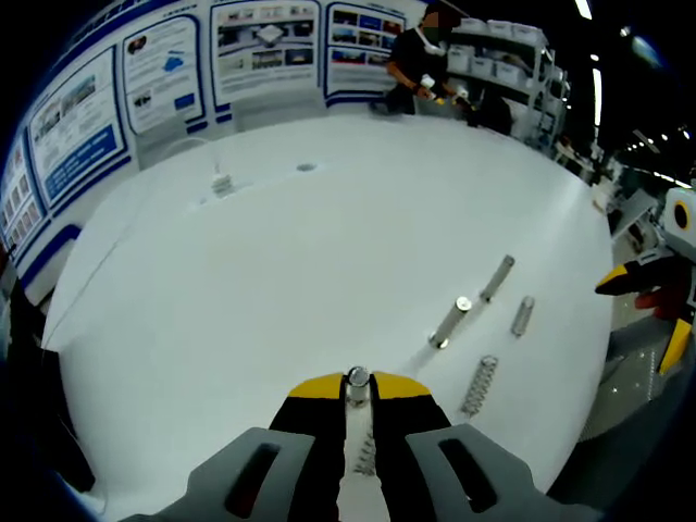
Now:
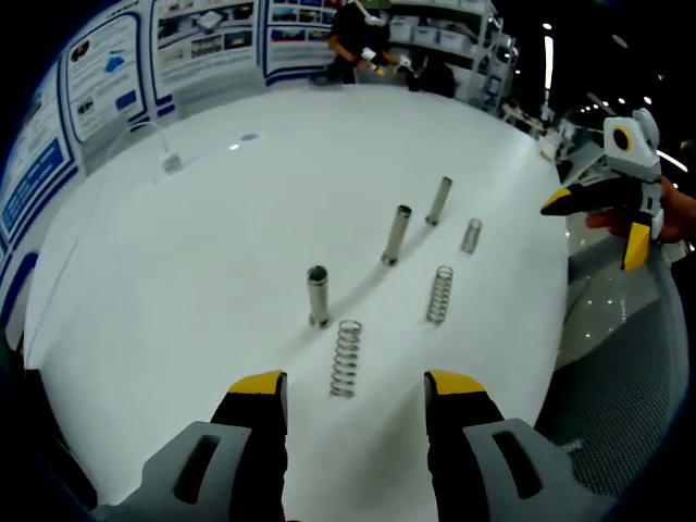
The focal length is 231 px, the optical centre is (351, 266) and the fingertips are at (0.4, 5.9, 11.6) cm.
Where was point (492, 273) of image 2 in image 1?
[535, 359]
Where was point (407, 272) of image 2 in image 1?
[454, 354]
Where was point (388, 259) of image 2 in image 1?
[436, 342]
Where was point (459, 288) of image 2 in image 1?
[500, 377]
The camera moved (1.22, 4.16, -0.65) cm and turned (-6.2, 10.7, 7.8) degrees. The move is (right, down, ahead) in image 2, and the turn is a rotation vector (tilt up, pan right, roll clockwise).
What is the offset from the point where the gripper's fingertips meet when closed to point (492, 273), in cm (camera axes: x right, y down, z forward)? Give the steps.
Same point in image 1: (535, 359)
Lens distortion: too large to triangulate
Depth by eye ≈ 21.1 cm
Right of the camera ≈ 14.8 cm
Down from the camera ≈ 0.7 cm
From the fingertips = (right, down, depth) − fingertips = (14.8, 0.7, 21.1) − (0.4, 5.9, 11.6) = (14.4, -5.2, 9.5) cm
Between the fingers? no
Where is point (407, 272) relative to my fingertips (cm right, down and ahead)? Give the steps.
Same point in image 1: (454, 354)
Lens distortion: too large to triangulate
Depth by eye ≈ 20.2 cm
Right of the camera = (x − centre x) × depth ÷ focal length = (407 − 351) × 20.2 ÷ 231 = 4.9 cm
Down from the camera = (y − centre y) × depth ÷ focal length = (272 − 266) × 20.2 ÷ 231 = 0.5 cm
From the fingertips = (right, down, depth) − fingertips = (4.9, 0.5, 20.2) − (0.4, 5.9, 11.6) = (4.5, -5.4, 8.6) cm
Between the fingers? no
